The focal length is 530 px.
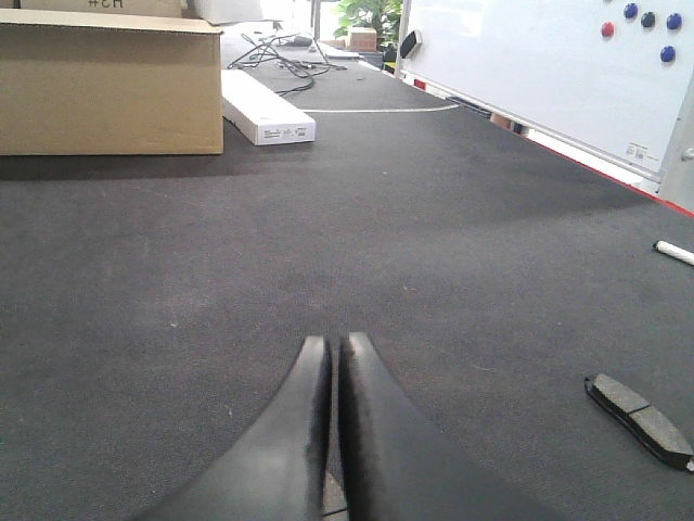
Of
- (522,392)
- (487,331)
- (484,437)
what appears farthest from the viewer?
(487,331)

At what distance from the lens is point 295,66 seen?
6.385ft

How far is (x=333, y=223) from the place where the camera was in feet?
2.644

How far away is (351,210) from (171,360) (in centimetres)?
42.2

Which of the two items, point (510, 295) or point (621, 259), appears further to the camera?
point (621, 259)

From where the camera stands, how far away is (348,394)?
0.098 meters

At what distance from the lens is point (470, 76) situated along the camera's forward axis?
1535 millimetres

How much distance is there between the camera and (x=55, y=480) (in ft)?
1.266

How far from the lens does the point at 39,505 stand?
1.206 ft

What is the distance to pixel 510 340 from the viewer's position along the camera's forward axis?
1.894 ft

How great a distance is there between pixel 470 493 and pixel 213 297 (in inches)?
21.96

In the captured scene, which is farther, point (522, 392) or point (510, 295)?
point (510, 295)

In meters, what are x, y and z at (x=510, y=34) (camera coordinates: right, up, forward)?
(0.446, 0.514, 1.369)

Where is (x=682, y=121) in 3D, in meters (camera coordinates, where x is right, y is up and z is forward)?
(0.624, 0.207, 0.966)

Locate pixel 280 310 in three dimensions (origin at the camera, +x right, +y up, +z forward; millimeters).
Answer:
(-60, -83, 593)

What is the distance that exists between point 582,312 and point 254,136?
28.41 inches

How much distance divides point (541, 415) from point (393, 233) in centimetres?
36.2

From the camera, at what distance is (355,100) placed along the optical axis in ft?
5.087

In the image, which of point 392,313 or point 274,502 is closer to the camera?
point 274,502

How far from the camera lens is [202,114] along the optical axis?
0.997 metres

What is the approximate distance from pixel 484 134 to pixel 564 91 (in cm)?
19.8

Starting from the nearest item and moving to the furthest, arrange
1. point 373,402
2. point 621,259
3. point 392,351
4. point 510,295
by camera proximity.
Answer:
point 373,402
point 392,351
point 510,295
point 621,259

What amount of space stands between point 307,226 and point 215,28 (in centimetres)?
41.8
